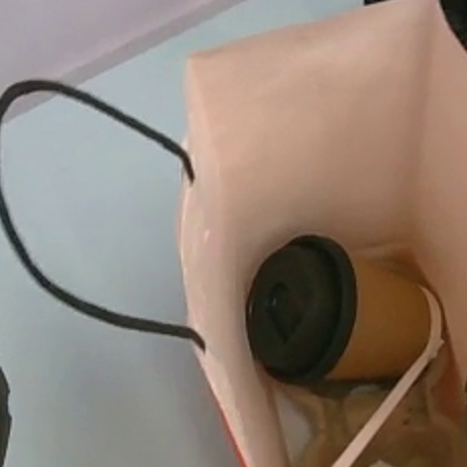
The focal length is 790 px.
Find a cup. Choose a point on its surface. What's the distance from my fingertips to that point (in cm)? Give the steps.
Where the fingertips would meet: pixel (232, 391), depth ~ 14.9 cm
Cup: pixel (337, 317), depth ~ 43.7 cm
Forward = object depth - fingertip depth = 43.7 - 14.9 = 28.8 cm
Right of the fingertips ~ 5.4 cm
Down from the fingertips ~ -0.7 cm
Straight-line distance = sqrt(forward**2 + right**2 + down**2) = sqrt(28.8**2 + 5.4**2 + (-0.7)**2) = 29.3 cm
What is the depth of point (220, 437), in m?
0.533
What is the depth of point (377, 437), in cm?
48.2
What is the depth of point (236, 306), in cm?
45.2
